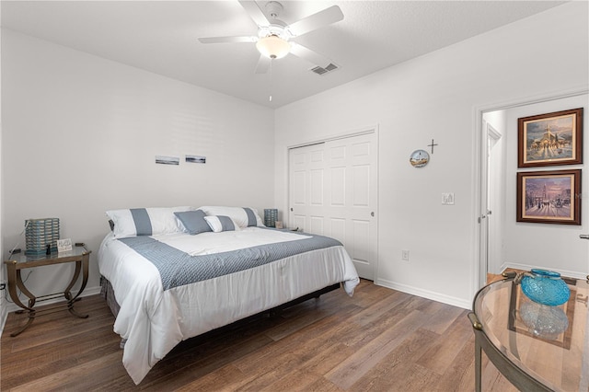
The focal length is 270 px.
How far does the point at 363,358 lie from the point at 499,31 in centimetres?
308

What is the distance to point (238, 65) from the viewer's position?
326 centimetres

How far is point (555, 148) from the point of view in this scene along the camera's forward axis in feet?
12.1

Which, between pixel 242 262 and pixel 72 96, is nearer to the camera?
pixel 242 262

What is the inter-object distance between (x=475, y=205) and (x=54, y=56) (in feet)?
15.1

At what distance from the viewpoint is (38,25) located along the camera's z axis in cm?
254

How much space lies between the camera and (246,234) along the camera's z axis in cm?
297

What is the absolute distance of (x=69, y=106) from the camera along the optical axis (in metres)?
2.93

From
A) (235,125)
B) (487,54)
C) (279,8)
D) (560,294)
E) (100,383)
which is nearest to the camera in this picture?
(560,294)

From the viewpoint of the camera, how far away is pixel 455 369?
1.79m

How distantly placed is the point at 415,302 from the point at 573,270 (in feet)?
8.36

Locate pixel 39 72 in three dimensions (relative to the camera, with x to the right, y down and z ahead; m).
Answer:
(-2.61, -1.27, 2.76)

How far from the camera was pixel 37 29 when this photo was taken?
103 inches

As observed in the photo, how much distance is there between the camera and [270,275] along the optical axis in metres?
2.15

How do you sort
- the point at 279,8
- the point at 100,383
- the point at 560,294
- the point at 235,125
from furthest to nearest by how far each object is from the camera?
the point at 235,125, the point at 279,8, the point at 100,383, the point at 560,294

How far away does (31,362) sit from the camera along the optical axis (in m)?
1.83

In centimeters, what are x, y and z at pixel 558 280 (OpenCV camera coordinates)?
(114, 37, 117)

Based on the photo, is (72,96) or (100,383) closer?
(100,383)

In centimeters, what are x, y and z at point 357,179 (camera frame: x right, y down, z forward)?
(87, -22, 371)

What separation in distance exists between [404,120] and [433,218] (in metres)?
1.19

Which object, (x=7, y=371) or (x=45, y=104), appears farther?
(x=45, y=104)

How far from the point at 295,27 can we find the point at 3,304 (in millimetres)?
3478

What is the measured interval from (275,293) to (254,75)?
8.98 feet
